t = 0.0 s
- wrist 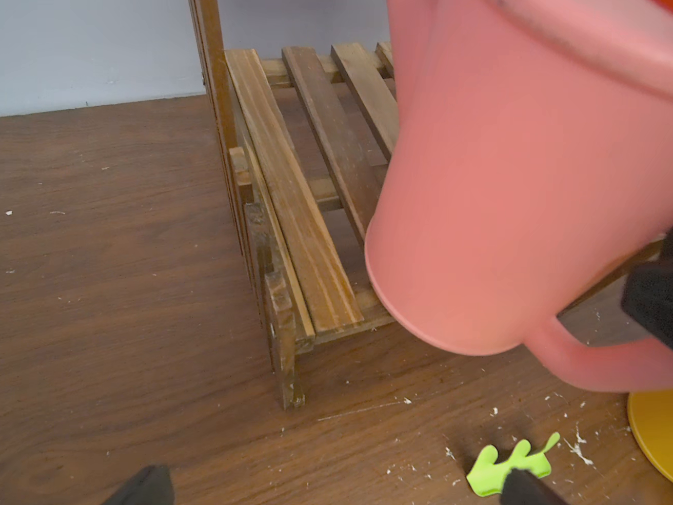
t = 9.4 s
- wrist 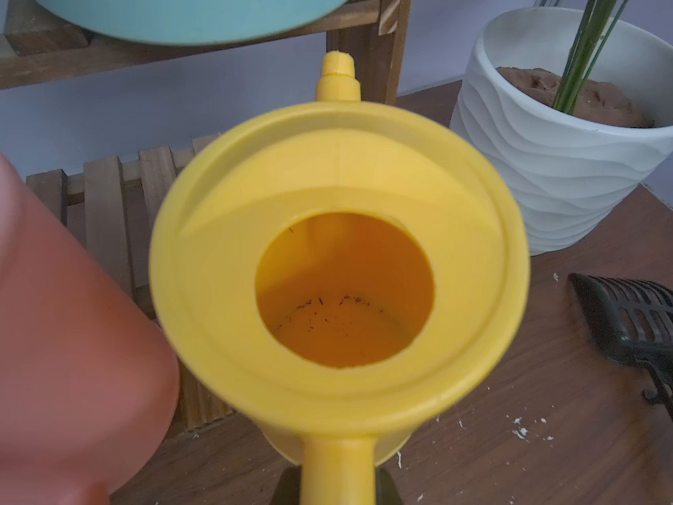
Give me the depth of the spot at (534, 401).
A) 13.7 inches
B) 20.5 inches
A
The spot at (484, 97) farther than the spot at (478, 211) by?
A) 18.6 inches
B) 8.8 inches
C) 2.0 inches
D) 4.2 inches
B
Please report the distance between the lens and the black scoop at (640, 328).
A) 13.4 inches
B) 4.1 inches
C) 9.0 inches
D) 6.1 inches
A
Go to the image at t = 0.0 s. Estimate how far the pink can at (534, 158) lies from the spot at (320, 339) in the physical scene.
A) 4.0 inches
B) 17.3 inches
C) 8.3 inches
A
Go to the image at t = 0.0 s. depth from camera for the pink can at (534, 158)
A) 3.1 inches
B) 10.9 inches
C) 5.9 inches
A
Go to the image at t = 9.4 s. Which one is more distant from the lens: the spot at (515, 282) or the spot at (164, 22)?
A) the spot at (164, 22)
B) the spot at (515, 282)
A
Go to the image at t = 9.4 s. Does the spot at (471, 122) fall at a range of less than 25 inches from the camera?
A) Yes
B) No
A
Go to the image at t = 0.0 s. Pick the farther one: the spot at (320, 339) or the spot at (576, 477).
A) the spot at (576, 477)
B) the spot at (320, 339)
A
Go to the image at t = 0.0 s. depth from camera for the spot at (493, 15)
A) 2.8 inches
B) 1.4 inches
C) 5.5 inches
A
